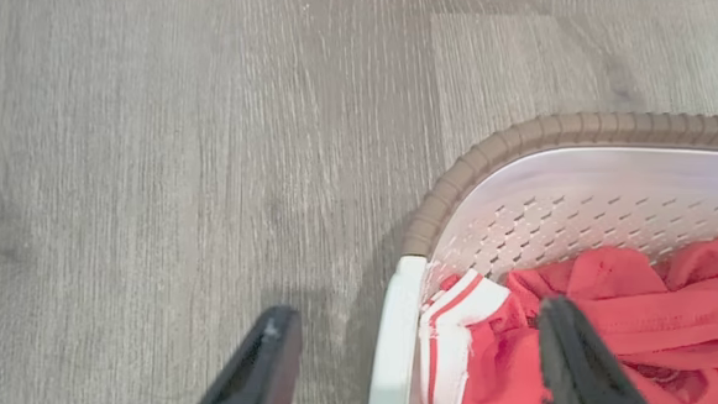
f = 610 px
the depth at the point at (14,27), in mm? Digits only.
383
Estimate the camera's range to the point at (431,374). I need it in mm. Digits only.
254
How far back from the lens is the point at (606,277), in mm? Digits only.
272
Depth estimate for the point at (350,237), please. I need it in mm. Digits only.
344
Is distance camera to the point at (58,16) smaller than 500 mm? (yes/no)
Yes.
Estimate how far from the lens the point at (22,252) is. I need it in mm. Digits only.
340
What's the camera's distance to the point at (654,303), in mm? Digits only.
256
